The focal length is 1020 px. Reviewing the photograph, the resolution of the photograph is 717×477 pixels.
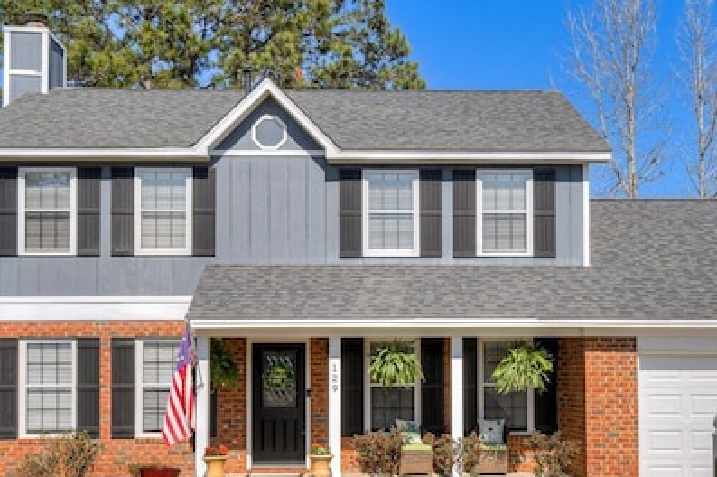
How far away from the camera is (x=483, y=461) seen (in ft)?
53.5

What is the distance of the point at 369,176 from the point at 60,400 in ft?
21.0

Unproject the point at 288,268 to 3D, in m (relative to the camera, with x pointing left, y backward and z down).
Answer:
(1.20, -17.60, 0.51)

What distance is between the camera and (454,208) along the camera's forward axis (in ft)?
58.5

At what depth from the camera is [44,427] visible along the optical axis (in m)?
17.1

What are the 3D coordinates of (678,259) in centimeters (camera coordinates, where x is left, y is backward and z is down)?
(-568, -1793, 36)

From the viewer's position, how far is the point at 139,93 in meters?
20.8

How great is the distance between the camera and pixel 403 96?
69.0 feet

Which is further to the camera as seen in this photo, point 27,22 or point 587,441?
point 27,22

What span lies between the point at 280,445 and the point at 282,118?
221 inches

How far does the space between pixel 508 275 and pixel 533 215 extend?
4.01 ft

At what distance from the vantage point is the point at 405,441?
16.4 metres

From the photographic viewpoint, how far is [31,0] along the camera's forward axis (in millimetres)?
31732

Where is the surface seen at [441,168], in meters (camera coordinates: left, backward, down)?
(-1.45, -17.79, -1.20)

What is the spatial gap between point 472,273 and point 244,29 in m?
17.4

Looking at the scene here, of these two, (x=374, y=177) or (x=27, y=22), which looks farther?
(x=27, y=22)

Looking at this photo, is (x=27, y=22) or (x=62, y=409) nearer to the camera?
(x=62, y=409)

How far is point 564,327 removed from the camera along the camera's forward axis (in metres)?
15.7

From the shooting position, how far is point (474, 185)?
17.8 m

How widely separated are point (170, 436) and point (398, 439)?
3.35m

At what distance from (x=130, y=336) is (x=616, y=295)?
8.03 meters
